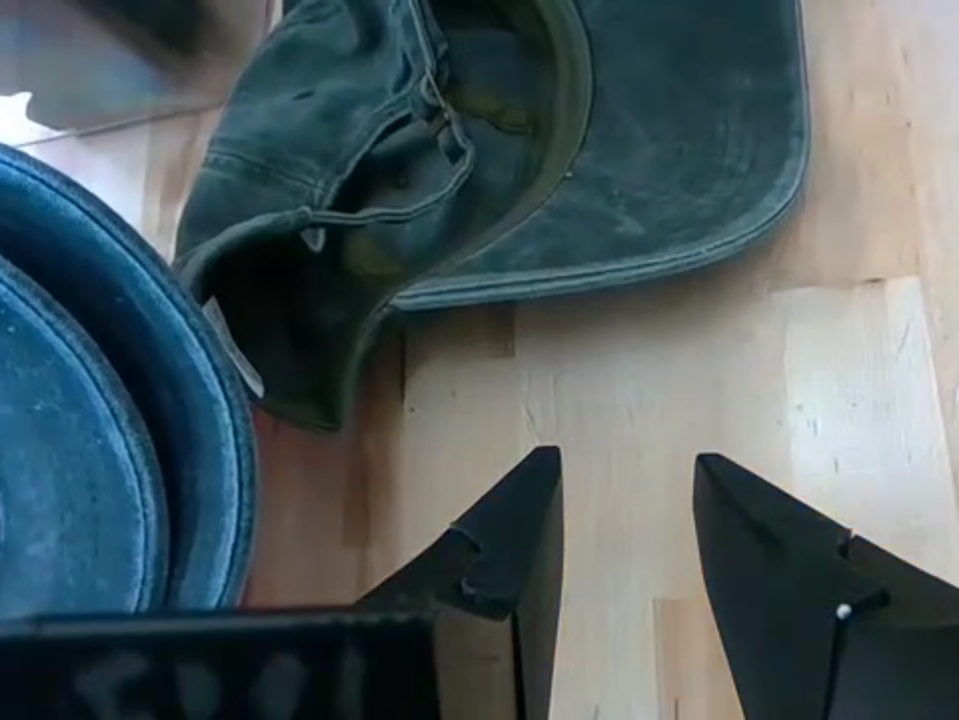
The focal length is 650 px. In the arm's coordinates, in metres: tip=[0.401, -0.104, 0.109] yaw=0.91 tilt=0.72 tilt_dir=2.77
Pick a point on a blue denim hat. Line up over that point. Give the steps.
Blue denim hat: at (480, 151)
Going straight down, the gripper lands at: (688, 526)
Offset right in the image ≈ -0.065 m
Offset up in the image ≈ 0.131 m
Image right, in the arm's axes = (cos(yaw), sin(yaw)) = (cos(0.91), sin(0.91)) = (0.614, 0.790)
Image up, in the arm's axes = (-sin(yaw), cos(yaw)) = (-0.790, 0.614)
Move = offset right × image right + offset up × image up = -0.065 × (0.614, 0.790) + 0.131 × (-0.790, 0.614) = (-0.143, 0.029) m
Goal = tip + move = (0.401, -0.104) + (-0.143, 0.029) = (0.258, -0.075) m
Length of the move = √((-0.143)² + 0.029²) = 0.146 m
Lined up already (within 0.02 m)? 0.146 ≥ 0.02, so no
